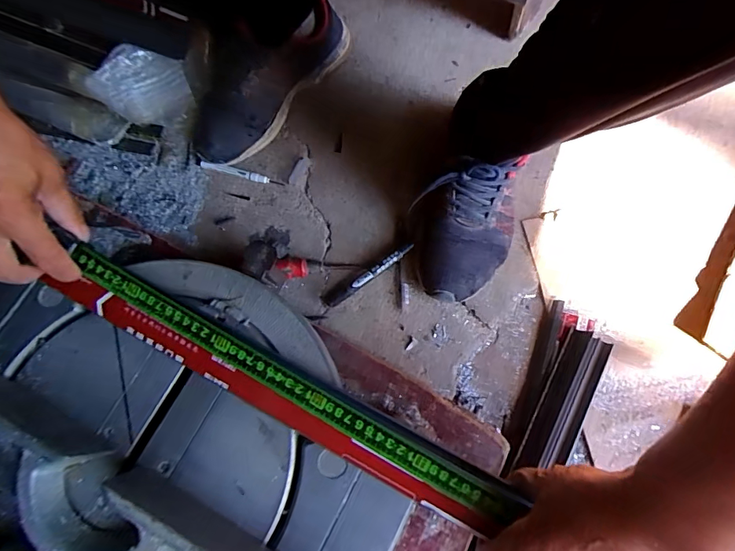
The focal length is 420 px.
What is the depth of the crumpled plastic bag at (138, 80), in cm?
55.9
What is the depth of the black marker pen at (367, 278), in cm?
52.3
